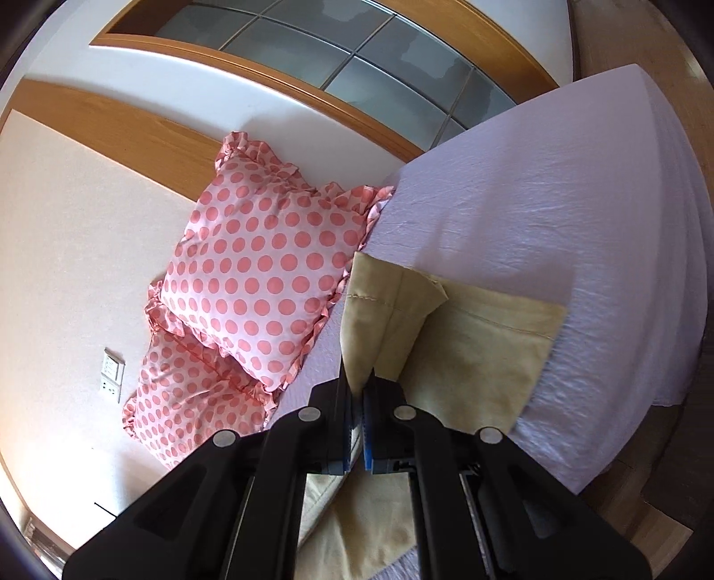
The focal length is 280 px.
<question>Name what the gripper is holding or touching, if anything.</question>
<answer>A khaki piece of clothing</answer>
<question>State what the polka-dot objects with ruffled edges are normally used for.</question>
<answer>Resting or cushioning the head</answer>
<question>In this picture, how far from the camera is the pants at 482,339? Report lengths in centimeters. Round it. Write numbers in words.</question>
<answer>thirteen centimetres</answer>
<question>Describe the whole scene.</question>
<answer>A black two-fingered gripper reaches over a bed covered with a light purple sheet, where a khaki garment lies. Two pink pillows with polka dots and ruffled edges rest near a pale wall with wood trim. A wood-framed panel of frosted panes is beside the bed, and part of a wooden floor is visible.</answer>
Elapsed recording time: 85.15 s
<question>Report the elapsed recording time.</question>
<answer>85.15 s</answer>
